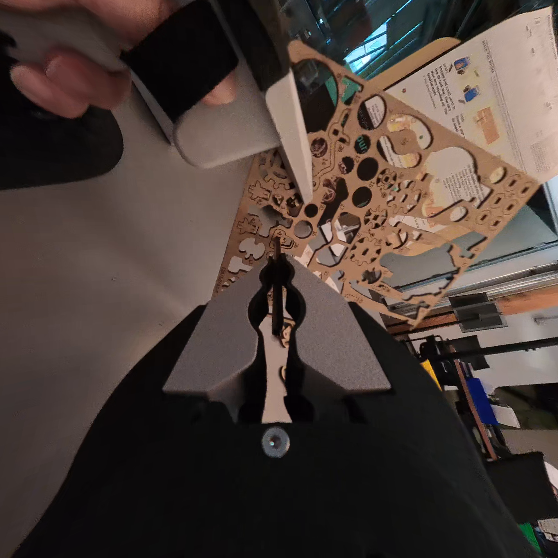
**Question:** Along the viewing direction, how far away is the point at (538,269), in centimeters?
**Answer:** Approximately 347.9 cm.

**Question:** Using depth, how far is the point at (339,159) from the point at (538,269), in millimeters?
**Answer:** Approximately 5081 mm.

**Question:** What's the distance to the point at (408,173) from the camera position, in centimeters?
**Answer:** Approximately 14.6 cm.

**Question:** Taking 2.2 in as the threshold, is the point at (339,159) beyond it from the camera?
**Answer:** Yes.

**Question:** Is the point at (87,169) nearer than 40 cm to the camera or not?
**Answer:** Yes.

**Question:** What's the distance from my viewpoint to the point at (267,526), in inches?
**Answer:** Approximately 1.6 in.

